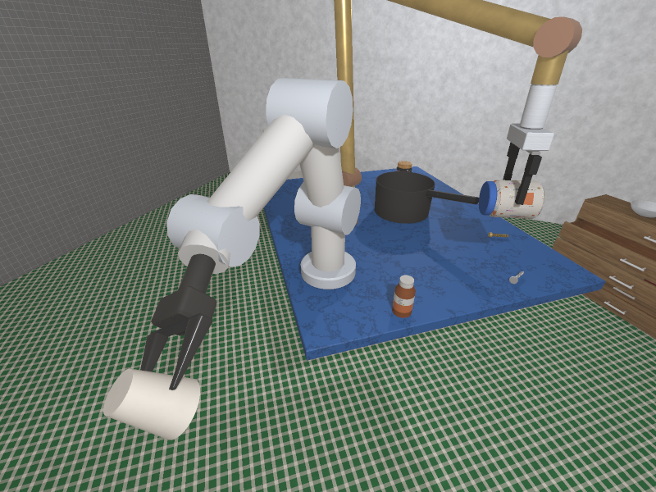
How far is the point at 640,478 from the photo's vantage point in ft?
4.13

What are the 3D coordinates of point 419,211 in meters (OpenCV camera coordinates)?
(0.306, -0.117, 1.071)

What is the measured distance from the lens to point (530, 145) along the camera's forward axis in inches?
23.40

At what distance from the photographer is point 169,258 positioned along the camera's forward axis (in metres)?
2.55

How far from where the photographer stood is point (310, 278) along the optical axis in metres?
0.79

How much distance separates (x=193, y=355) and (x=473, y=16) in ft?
2.46

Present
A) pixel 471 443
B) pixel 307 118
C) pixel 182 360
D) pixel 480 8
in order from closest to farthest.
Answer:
pixel 182 360
pixel 307 118
pixel 480 8
pixel 471 443

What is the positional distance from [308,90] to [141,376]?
477 mm

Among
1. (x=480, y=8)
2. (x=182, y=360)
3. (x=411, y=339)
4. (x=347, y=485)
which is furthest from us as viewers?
(x=411, y=339)

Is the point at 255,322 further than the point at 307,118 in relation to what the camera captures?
Yes

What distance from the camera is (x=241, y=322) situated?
196.2 centimetres

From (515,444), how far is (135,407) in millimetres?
1574

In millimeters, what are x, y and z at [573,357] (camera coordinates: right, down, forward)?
(1341, 607, 1747)

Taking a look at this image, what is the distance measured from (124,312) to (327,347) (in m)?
1.91

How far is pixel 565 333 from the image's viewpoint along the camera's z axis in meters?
1.89

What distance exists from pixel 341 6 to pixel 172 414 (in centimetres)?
91.0

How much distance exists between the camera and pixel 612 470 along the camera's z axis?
4.208 feet

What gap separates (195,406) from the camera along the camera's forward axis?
41.0 cm

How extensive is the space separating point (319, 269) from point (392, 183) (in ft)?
1.86

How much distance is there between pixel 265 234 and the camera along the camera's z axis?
2877 millimetres

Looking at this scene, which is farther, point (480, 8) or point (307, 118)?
point (480, 8)

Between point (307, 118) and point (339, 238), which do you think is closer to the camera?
point (307, 118)

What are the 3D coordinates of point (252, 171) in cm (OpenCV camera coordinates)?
(-12.8, -12.6, 54.4)
